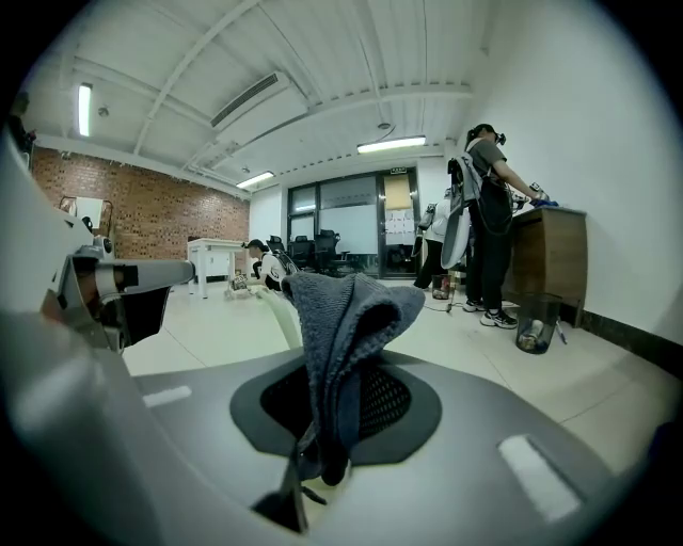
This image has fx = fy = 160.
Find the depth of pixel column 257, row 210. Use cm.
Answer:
434.5 cm
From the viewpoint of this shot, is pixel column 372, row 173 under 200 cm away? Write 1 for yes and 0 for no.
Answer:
0
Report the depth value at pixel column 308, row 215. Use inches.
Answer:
164.6 in
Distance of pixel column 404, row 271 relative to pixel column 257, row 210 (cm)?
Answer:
437.4 cm
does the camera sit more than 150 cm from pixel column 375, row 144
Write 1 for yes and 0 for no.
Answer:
1
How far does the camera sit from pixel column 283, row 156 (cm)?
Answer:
314.0 cm
